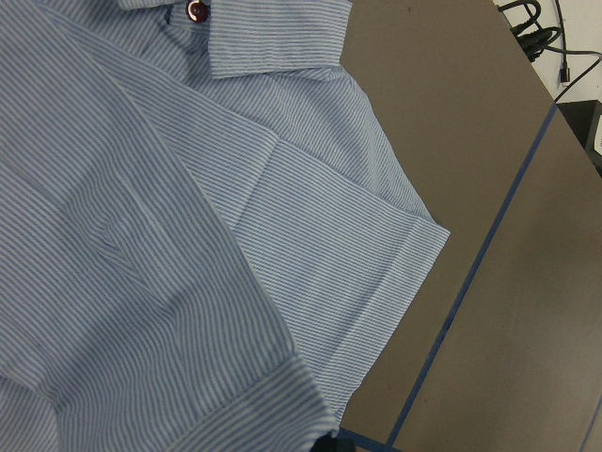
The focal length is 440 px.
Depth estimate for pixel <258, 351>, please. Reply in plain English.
In camera coordinates, pixel <258, 351> has a depth of 18.5 cm.
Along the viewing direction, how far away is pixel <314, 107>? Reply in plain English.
The distance from the camera to pixel <314, 107> is 31.6 cm.
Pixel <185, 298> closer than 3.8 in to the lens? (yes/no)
No.
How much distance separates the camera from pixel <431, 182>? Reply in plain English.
From the viewpoint of this photo, pixel <431, 182> is 39.1 cm away.
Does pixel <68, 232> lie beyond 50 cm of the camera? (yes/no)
No.
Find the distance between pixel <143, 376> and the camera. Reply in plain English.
From the viewpoint of this photo, pixel <143, 376> is 20.2 cm away.
